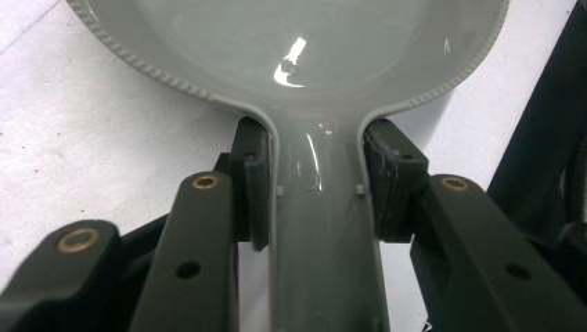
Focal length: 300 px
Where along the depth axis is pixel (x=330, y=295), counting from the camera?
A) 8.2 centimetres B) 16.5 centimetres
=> A
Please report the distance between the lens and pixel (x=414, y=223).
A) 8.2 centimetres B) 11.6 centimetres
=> A
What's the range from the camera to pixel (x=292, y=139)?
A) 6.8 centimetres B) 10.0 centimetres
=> B
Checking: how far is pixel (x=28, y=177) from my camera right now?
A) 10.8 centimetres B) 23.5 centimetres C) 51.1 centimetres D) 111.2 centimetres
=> A
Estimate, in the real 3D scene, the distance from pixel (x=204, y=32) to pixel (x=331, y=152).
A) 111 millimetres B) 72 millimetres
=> B
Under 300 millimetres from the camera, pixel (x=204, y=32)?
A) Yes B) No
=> A
